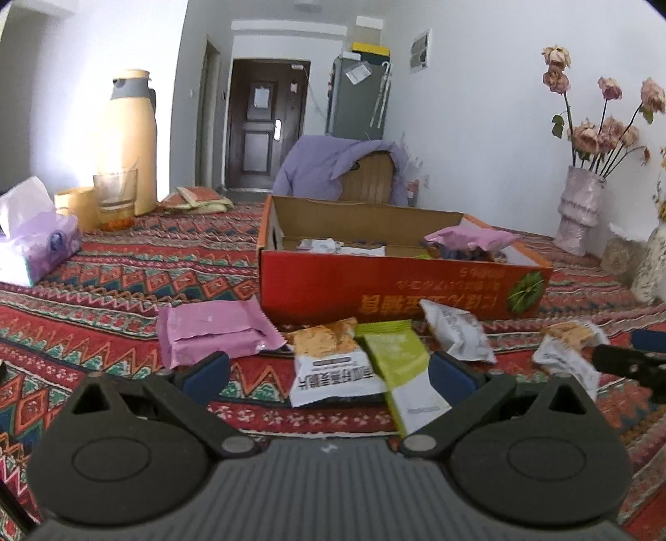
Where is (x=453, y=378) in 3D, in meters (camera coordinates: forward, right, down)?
(0.108, 0.047, 0.038)

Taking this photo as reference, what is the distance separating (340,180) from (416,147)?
4.003 ft

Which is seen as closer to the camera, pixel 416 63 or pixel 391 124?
pixel 416 63

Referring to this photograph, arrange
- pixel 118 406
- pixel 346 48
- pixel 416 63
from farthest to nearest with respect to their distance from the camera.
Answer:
pixel 346 48 > pixel 416 63 > pixel 118 406

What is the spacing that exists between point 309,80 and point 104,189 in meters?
4.57

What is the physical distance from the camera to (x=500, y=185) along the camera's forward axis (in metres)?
1.20

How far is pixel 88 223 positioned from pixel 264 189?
4.39 metres

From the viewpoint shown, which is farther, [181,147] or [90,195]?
[181,147]

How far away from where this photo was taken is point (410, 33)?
2029 millimetres

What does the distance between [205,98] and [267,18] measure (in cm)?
151.8

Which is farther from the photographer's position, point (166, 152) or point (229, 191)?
point (229, 191)

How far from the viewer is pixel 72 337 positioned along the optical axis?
0.20m

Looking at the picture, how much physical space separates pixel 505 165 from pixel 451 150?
548 mm

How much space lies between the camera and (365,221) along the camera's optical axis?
0.48 m

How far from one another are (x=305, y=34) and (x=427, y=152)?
3269 mm

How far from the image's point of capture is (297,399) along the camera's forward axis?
18.2 cm

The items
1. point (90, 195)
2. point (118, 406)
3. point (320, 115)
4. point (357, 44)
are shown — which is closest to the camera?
point (118, 406)

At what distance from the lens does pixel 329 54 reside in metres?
3.81

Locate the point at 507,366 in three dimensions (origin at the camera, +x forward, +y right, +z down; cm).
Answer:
(24.5, 16.3, 8.1)

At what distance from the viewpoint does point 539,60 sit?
801 millimetres

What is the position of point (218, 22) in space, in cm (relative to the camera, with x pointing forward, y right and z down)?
(266.1, -136.9, -312.4)

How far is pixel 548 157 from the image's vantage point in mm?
885

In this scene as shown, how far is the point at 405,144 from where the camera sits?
2.32 meters
